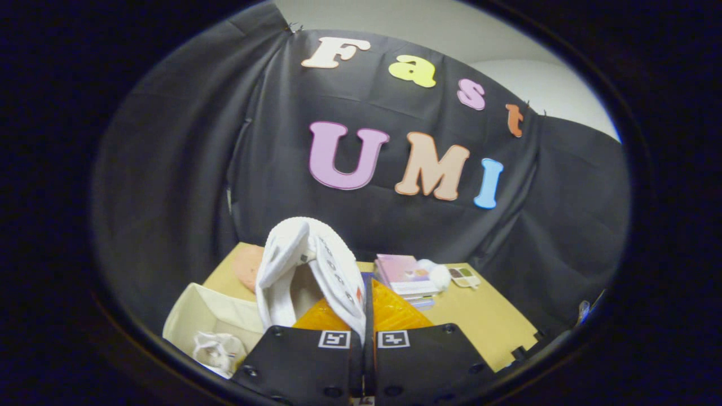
### what is distance of the white fluffy ball at pixel (437,273) to the camera
That's 57.7 cm.

### what is distance of the wooden table at pixel (485,322) to the camera
That's 41.6 cm.

### what is distance of the spot at pixel (400,142) to the camera
That's 74.8 cm.

### what is distance of the pink cover at pixel (404,273) to the camera
That's 55.7 cm.

### what is distance of the spot at pixel (510,173) to the camera
That's 86.9 cm.

### what is distance of the spot at pixel (386,162) to the camera
That's 76.7 cm.

### What's the distance from my viewpoint to the spot at pixel (506,266)?
The depth is 93.3 cm.

